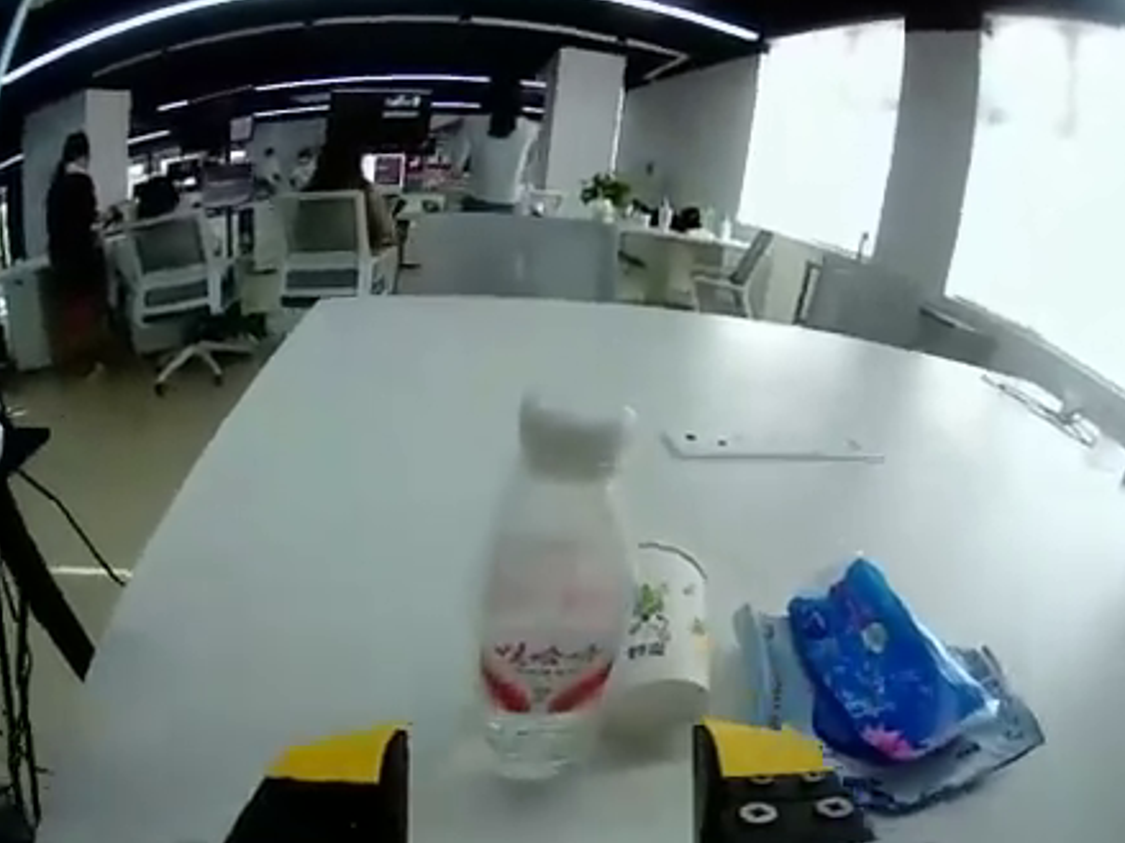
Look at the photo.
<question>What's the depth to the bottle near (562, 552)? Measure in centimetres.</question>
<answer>15.5 cm.</answer>
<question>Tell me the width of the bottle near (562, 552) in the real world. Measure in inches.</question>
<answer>1.7 in.</answer>
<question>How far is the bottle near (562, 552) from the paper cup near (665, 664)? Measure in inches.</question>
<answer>4.0 in.</answer>
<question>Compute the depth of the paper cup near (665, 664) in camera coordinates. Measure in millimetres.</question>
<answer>225 mm.</answer>
